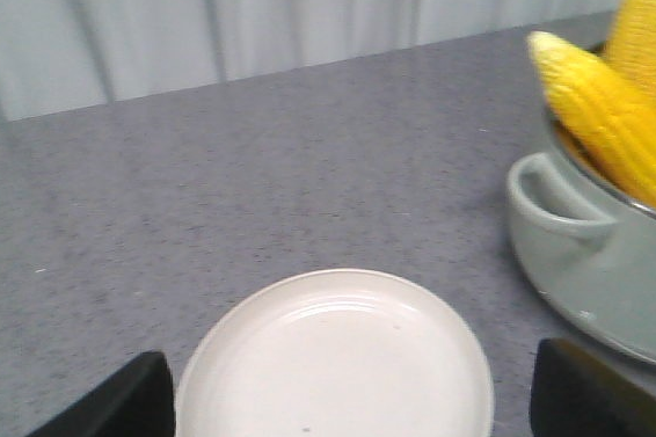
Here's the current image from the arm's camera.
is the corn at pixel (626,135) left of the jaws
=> No.
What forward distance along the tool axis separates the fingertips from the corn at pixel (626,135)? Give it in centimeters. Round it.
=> 25 centimeters.
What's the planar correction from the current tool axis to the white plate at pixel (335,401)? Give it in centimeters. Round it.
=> 1 centimeter to the left; 17 centimeters down.
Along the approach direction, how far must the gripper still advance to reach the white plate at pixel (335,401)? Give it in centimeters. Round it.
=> 21 centimeters.
